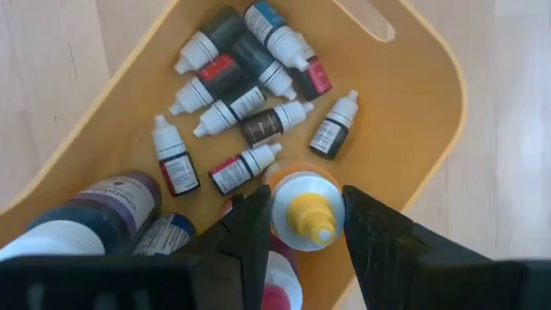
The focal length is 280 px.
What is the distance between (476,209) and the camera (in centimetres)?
23.5

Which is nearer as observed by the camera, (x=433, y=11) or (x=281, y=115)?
(x=281, y=115)

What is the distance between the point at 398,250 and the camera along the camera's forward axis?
0.214 feet

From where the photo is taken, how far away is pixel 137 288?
0.035 metres

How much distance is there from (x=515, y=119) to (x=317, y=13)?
0.204 metres

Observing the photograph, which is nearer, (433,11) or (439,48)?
(439,48)

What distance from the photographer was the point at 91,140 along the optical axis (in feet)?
0.458

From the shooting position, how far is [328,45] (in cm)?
17.5

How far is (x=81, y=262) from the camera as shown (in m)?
0.035

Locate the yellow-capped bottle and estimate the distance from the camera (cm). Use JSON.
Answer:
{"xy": [304, 208], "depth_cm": 9.3}

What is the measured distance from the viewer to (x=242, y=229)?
2.77 inches

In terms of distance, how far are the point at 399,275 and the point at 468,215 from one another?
0.216m

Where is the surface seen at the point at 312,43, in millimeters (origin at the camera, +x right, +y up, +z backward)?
(24, 72, -182)

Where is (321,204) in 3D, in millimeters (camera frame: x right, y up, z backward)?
(15, -16, -93)

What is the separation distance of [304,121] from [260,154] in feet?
0.125

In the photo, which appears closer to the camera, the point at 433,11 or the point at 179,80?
the point at 179,80

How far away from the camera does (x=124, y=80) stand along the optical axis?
13.2cm

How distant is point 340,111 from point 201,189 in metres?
0.104
